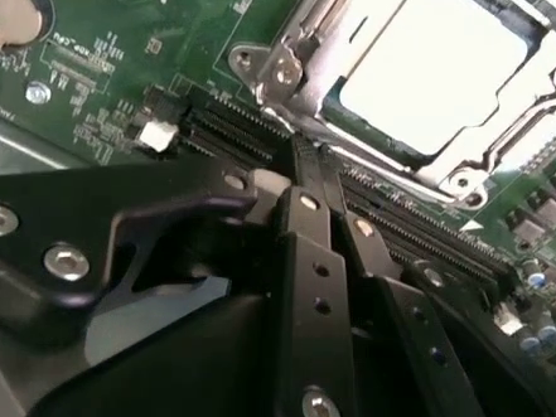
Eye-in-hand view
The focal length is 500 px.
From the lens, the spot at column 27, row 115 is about 6.6 inches away.
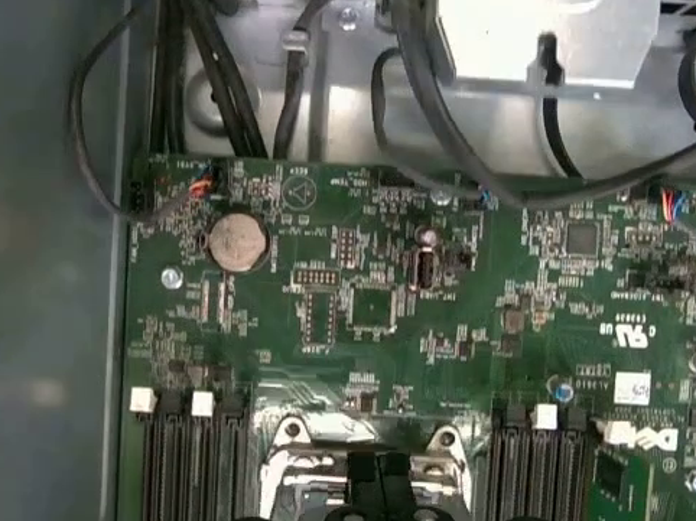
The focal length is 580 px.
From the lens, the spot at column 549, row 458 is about 8.0 inches away.
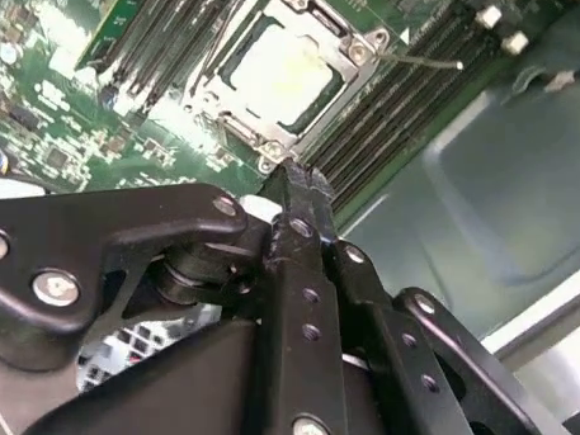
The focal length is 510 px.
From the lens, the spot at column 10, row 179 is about 11.2 inches away.
